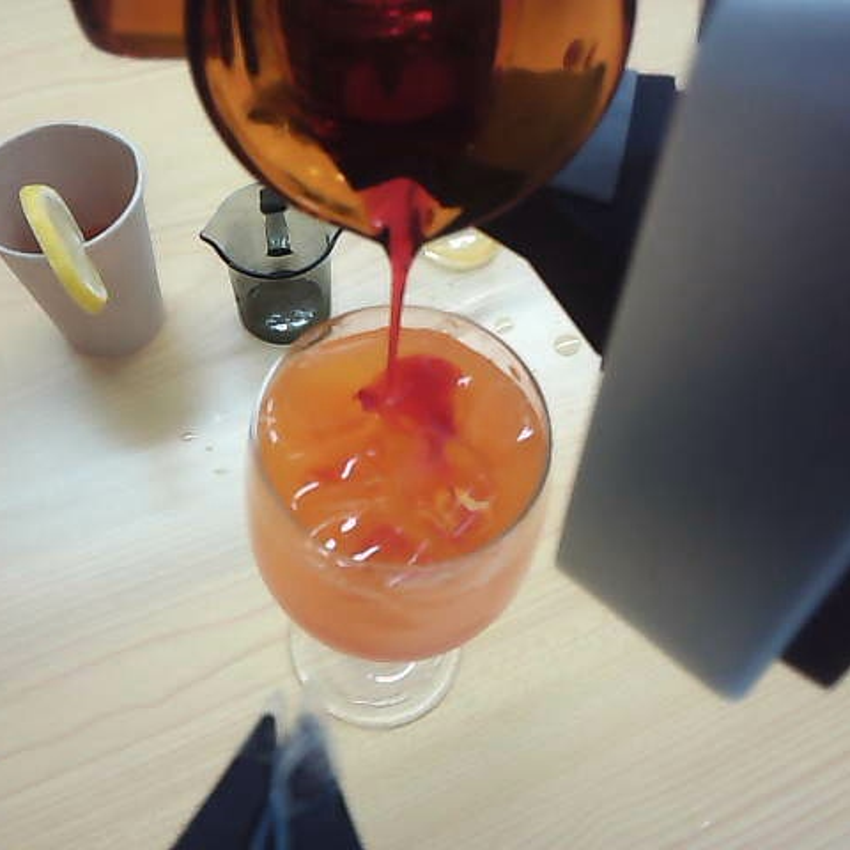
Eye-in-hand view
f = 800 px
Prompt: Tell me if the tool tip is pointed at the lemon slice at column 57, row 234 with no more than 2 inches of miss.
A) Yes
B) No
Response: B)

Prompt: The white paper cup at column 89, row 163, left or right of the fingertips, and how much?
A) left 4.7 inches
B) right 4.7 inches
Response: A)

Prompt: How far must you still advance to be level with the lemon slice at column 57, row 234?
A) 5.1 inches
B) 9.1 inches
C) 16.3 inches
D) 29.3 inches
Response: B)

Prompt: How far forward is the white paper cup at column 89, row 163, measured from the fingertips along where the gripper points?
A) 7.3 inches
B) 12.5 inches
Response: B)

